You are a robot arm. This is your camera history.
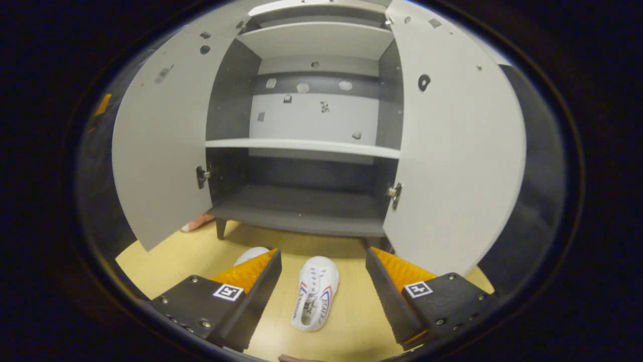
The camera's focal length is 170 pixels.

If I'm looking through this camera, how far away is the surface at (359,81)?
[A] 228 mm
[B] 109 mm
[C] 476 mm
[C] 476 mm
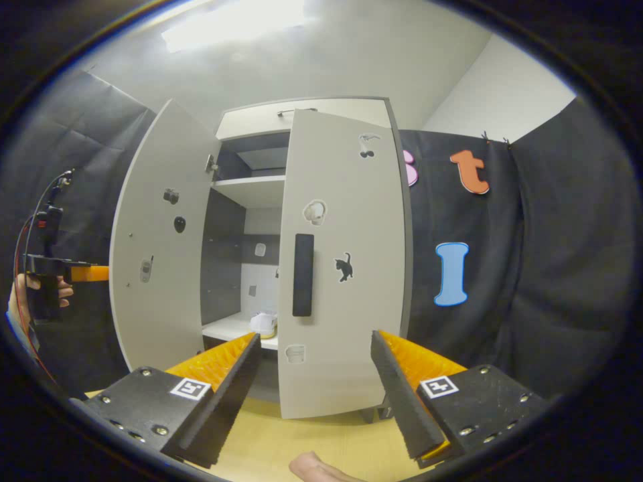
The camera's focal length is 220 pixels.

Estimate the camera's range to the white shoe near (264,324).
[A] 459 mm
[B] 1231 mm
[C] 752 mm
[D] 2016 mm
[A] 459 mm
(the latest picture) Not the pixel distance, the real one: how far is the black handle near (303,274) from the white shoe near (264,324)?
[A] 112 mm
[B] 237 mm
[B] 237 mm
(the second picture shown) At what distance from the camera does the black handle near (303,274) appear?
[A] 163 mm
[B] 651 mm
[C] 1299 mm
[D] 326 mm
[D] 326 mm
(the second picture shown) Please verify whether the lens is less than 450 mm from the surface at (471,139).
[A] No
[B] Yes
[A] No
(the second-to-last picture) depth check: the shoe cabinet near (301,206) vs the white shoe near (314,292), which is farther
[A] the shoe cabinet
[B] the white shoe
[A] the shoe cabinet
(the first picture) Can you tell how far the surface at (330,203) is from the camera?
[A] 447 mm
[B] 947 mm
[A] 447 mm
